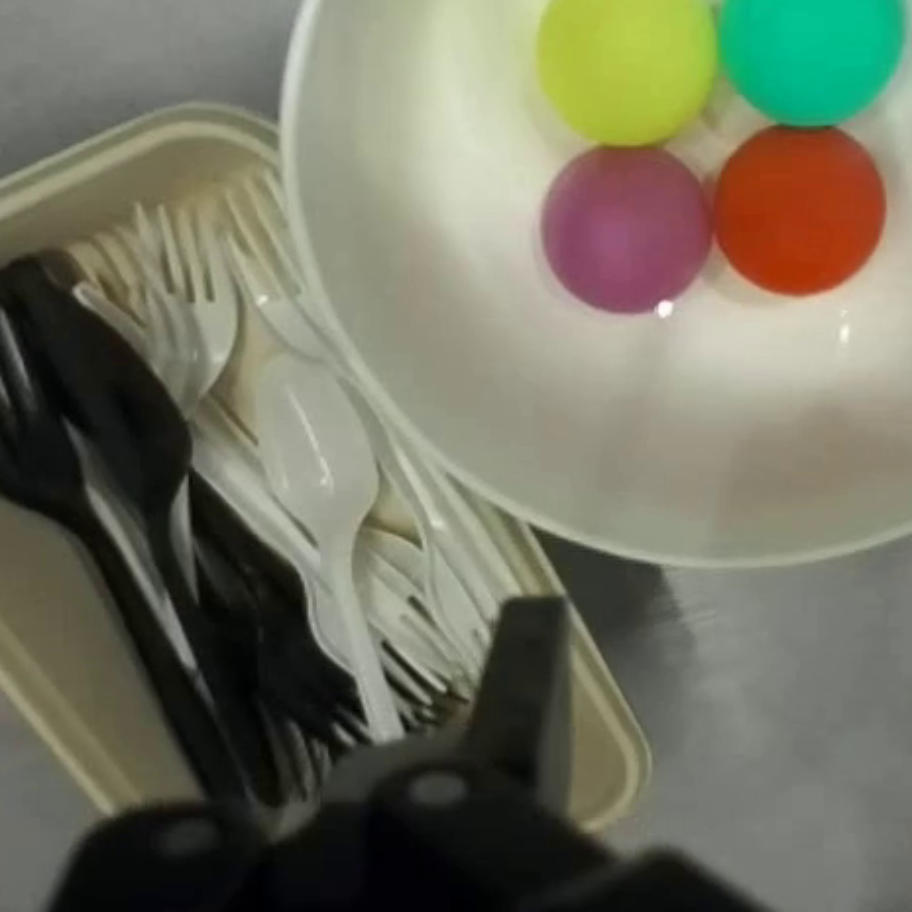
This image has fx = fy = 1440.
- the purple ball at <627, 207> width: 0.039 m.
